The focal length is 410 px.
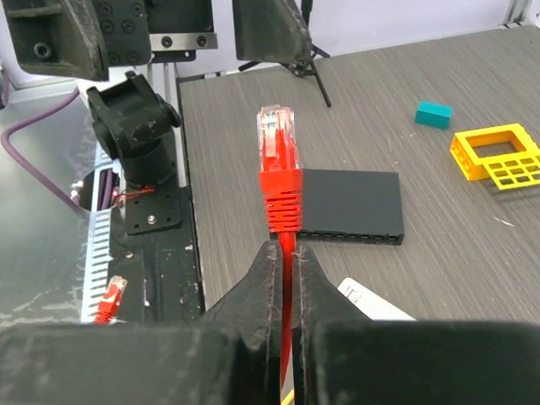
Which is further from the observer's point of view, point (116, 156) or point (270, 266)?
point (116, 156)

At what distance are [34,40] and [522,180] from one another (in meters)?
0.517

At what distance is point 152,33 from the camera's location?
0.731 feet

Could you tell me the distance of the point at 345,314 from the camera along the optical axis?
8.1cm

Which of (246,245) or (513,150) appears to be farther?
(513,150)

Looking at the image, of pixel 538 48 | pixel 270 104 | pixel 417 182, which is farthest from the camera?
pixel 538 48

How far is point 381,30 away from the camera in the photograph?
813 mm

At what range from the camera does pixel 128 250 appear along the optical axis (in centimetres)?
50.2

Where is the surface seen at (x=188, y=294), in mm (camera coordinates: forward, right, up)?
(458, -89, -102)

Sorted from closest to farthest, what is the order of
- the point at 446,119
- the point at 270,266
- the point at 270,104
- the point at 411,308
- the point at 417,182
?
the point at 270,266, the point at 411,308, the point at 417,182, the point at 446,119, the point at 270,104

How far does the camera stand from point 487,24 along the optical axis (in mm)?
849

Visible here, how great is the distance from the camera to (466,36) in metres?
0.755

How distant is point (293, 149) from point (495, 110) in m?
0.602

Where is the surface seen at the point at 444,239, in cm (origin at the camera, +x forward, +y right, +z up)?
(47.3, 20.9, -4.5)

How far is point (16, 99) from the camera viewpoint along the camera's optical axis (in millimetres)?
735

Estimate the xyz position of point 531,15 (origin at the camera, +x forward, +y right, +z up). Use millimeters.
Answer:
(800, 542, 387)

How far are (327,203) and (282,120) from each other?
36.4cm

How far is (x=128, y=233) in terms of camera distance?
513mm

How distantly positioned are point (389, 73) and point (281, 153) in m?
0.635

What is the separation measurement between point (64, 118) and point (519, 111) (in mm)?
729

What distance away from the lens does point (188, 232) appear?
1.686 feet

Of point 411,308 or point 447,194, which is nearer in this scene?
point 411,308

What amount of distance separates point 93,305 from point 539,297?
48.4cm
